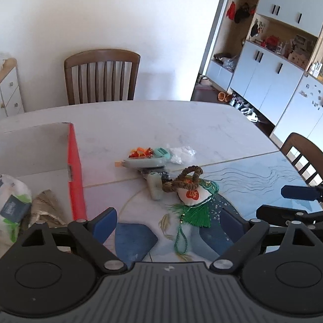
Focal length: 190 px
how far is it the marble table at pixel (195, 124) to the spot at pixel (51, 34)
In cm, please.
roughly 98.1 cm
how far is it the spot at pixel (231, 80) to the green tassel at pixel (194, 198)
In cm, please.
roughly 271.0 cm
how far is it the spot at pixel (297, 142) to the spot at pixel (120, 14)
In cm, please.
roughly 115.1 cm
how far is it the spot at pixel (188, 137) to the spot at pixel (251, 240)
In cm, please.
roughly 43.0 cm
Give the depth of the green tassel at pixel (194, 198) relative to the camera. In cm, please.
It's 31.4 cm away.
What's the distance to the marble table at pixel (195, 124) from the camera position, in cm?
I'd say 54.0 cm.
